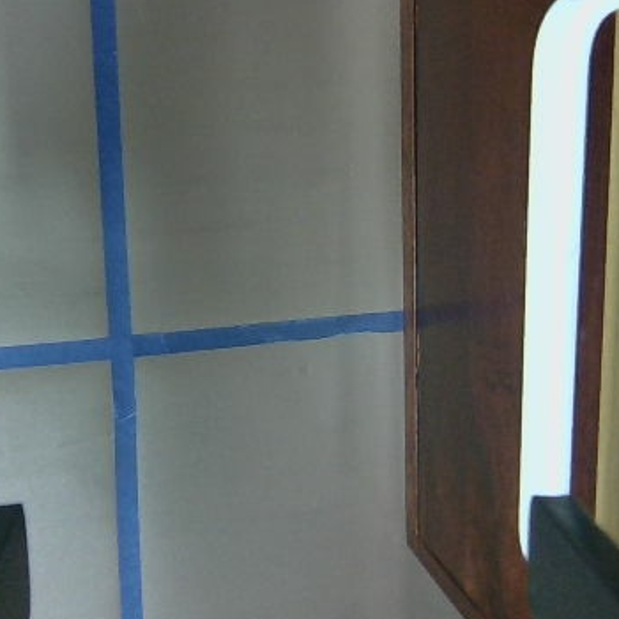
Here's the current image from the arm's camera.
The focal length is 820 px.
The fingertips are 20.0 cm off the work surface.
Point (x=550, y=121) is 15.9 cm above the work surface.
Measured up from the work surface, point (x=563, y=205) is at 16.0 cm.
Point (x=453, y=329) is 4.4 cm above the work surface.
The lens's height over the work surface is 34.2 cm.
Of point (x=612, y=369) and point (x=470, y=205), point (x=612, y=369) is higher.
